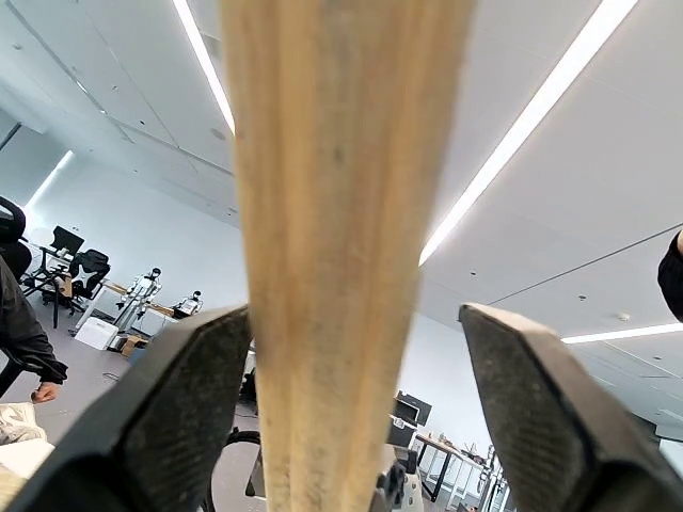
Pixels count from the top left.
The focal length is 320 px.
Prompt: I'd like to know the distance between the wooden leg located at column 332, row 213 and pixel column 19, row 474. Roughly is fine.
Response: about 69 centimetres

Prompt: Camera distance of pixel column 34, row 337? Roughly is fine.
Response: about 111 centimetres

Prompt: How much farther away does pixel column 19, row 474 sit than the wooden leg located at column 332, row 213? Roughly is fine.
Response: about 40 centimetres

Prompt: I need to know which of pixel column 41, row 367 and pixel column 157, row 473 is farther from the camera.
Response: pixel column 41, row 367

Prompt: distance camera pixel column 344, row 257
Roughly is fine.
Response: about 7 centimetres

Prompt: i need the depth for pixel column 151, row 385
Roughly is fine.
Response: about 6 centimetres

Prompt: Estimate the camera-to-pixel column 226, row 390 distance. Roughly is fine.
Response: about 8 centimetres

